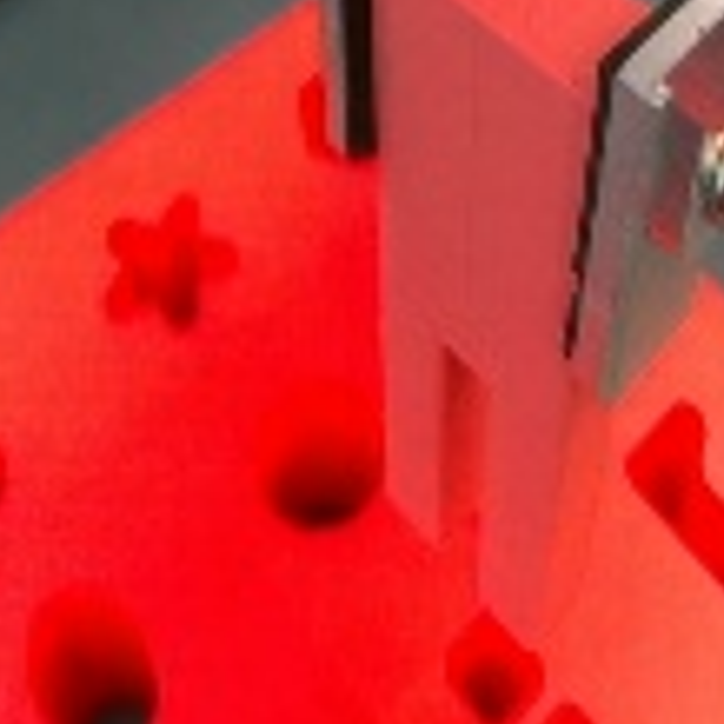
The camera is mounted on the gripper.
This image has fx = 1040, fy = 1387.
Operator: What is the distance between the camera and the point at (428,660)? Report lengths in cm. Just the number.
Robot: 24.1
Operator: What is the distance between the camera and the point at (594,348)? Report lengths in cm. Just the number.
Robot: 12.8
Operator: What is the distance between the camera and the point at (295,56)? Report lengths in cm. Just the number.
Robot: 33.6
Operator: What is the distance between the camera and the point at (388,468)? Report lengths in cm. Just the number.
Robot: 19.7
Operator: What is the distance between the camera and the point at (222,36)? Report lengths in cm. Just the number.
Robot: 41.4
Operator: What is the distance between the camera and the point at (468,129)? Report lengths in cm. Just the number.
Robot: 13.3
